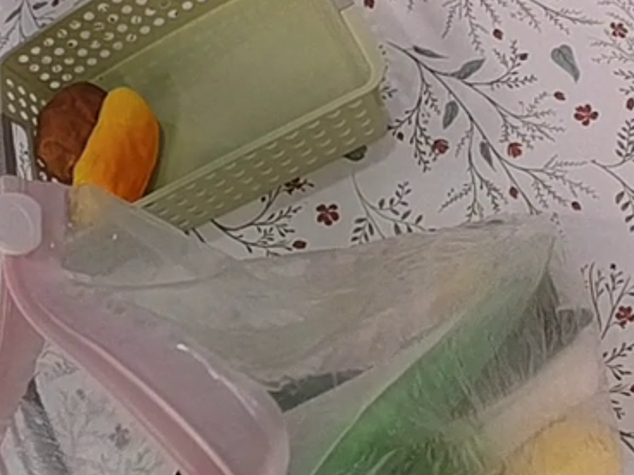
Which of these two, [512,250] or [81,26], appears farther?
[81,26]

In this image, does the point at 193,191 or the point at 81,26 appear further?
the point at 81,26

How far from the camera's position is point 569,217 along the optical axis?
37.1 cm

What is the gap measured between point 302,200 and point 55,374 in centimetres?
24.6

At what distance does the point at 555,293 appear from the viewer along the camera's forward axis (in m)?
0.335

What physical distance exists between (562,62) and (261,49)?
24.3 cm

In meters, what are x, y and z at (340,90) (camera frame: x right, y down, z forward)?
(0.019, -0.111, 0.437)

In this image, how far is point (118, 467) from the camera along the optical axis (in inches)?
15.87

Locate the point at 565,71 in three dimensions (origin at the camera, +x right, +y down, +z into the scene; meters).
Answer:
(0.187, -0.118, 0.397)

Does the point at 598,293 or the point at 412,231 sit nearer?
the point at 598,293

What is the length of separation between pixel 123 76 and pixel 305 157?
221mm

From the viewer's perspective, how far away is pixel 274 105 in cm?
45.0

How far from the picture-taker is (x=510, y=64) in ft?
1.349

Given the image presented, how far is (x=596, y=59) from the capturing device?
393 millimetres

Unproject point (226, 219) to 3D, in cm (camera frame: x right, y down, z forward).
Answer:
(-6.8, -1.3, 43.6)

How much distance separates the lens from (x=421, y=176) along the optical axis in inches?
16.03

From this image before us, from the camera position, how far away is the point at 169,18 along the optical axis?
0.483 meters

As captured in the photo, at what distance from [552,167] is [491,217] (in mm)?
56

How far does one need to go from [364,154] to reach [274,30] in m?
0.141

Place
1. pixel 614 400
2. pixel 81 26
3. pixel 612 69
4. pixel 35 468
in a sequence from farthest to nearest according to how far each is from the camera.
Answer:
pixel 81 26 > pixel 35 468 > pixel 612 69 > pixel 614 400

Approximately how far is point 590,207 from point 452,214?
96mm

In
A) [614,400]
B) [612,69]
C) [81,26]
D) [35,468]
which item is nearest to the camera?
[614,400]

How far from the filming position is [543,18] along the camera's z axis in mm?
413
